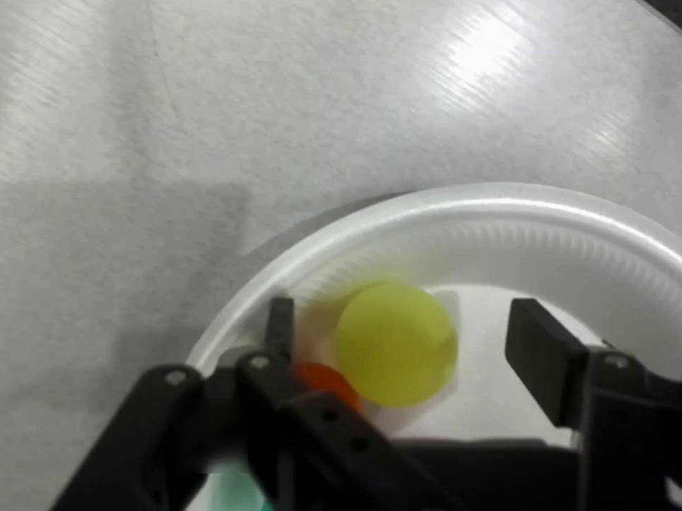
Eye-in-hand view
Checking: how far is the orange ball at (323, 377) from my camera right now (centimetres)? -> 17.1cm.
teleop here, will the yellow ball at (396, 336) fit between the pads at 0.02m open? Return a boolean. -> False
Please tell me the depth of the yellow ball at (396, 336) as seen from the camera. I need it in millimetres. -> 165mm.
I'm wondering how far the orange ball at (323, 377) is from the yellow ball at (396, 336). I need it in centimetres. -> 2.8cm.
